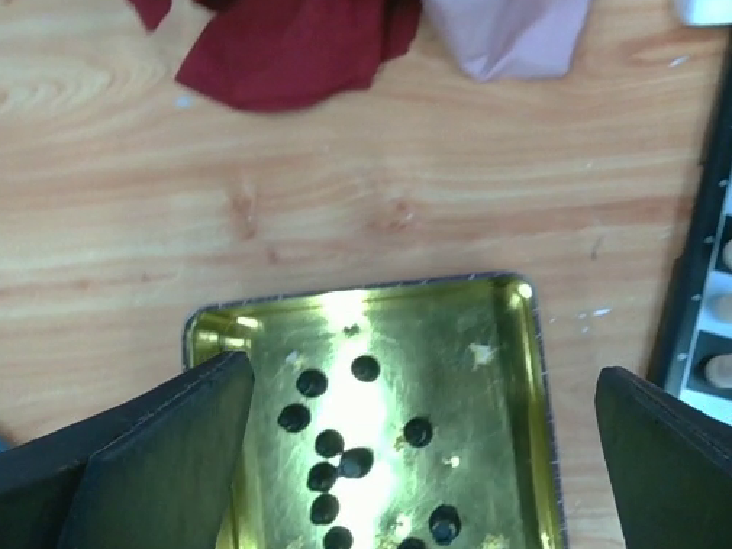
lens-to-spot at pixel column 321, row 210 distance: 363 mm
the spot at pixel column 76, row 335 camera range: 373 mm
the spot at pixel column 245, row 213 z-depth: 369 mm
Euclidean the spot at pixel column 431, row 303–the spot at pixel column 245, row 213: 120 mm
